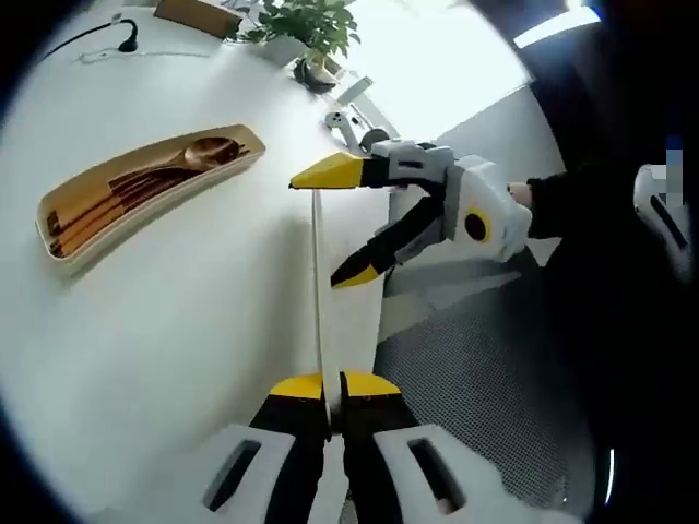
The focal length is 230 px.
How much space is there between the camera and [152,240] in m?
0.117

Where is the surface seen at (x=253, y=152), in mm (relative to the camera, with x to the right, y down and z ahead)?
(-100, -128, 226)

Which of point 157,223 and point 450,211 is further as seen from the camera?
point 450,211

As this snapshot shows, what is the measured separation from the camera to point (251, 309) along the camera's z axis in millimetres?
163

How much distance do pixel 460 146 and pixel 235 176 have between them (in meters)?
2.508

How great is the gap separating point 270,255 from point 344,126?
549 mm

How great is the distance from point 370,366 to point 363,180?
0.194m

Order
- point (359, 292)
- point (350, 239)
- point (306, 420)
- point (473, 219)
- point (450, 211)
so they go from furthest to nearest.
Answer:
point (350, 239) > point (359, 292) > point (450, 211) > point (473, 219) > point (306, 420)

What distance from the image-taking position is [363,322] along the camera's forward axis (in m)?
0.268

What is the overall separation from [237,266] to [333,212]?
0.663 feet

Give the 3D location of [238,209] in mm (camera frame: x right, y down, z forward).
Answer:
(-96, -53, 195)

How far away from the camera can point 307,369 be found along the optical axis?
0.175 meters

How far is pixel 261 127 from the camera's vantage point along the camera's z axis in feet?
0.965

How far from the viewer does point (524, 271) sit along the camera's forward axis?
0.277 m

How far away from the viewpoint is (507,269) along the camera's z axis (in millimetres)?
298

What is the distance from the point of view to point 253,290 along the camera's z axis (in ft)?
0.565

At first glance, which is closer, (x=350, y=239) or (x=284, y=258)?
(x=284, y=258)

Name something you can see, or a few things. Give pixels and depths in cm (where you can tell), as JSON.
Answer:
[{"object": "mesh chair", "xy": [481, 371]}, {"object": "white table", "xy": [164, 328], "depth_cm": 10.4}, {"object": "potted plant", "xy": [311, 27]}, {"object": "cutlery case", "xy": [142, 192]}, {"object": "black cable", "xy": [129, 45]}, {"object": "long pale lid", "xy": [320, 284]}]
